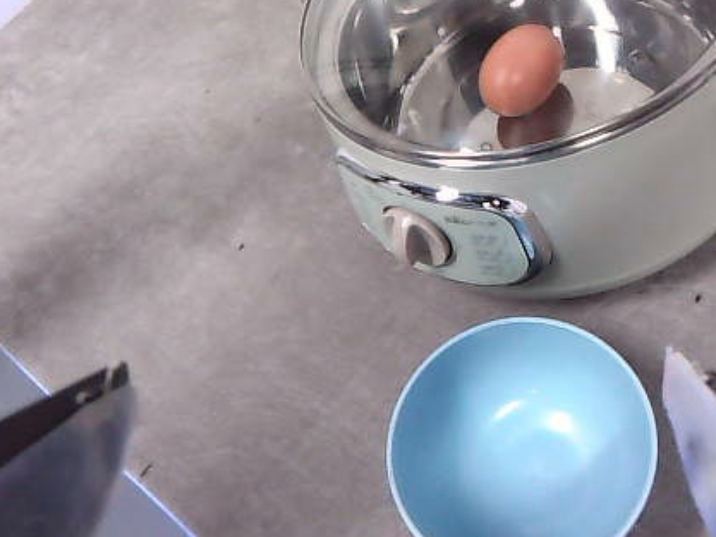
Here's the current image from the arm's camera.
So how much further back is the spot at pixel [251, 218] than the egg at [519, 71], then (cm)? Digits only. Answer: 13.8
From where the camera sits, does the spot at pixel [461, 112] lie nearer than the spot at pixel [455, 385]? (yes/no) Answer: no
Which is at less depth: the spot at pixel [495, 325] or the spot at pixel [215, 386]? Answer: spot at pixel [495, 325]
Distance of the spot at pixel [380, 42] from the lens (cm)? Digits only. Answer: 45.7
Please give distance of the spot at pixel [455, 385] from the egg at [519, 71]. Answer in cm. Digits only. Answer: 17.6
camera to the spot at pixel [675, 205] distance pls
Answer in cm. Digits only. Answer: 35.2
Give me the direct distance from the spot at pixel [675, 205] to the spot at pixel [251, 218]. Answer in cm. Digits only. Answer: 30.4
